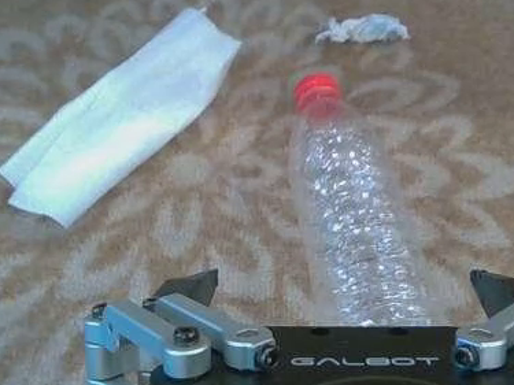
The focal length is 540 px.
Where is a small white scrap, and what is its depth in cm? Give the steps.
Pixel: (370, 29)
Endpoints: (320, 32), (405, 26)
Size in the image = √((405 − 320)² + (32 − 26)²) = 85 px
Real size ≈ 7.5 cm
Distance from the camera = focal length × real size ÷ size in the image = 540 × 7.5 ÷ 85 = 47.6 cm
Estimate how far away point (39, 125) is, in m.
0.387
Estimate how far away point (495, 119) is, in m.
0.421
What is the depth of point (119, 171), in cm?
35.0
